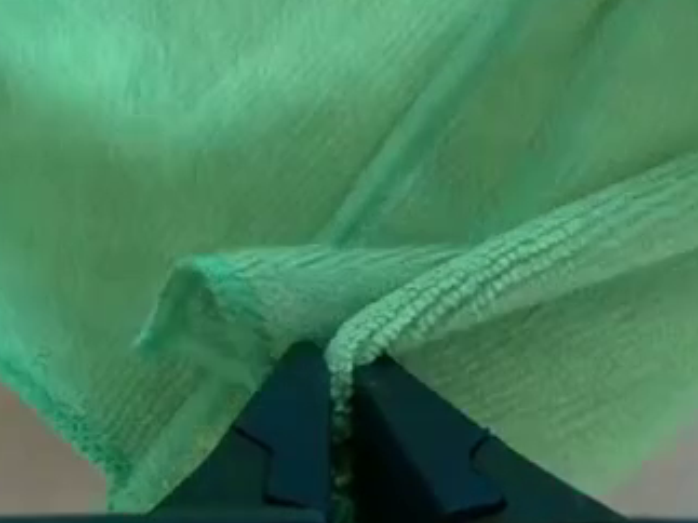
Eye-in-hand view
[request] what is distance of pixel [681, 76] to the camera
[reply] 13.8 centimetres
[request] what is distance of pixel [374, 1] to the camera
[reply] 12.9 centimetres
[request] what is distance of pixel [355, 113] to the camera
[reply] 12.6 centimetres
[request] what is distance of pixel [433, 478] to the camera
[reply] 6.8 centimetres
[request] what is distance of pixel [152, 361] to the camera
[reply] 11.6 centimetres
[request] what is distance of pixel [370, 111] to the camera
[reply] 12.7 centimetres
